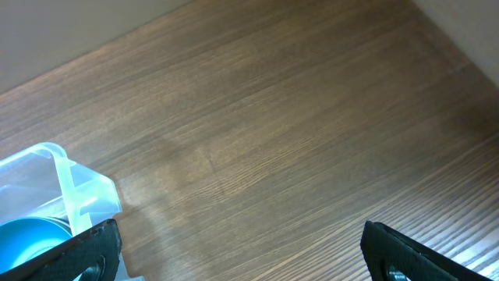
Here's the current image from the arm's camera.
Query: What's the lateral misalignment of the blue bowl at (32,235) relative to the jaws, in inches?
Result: left 11.9
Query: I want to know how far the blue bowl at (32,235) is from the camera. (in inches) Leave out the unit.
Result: 13.8
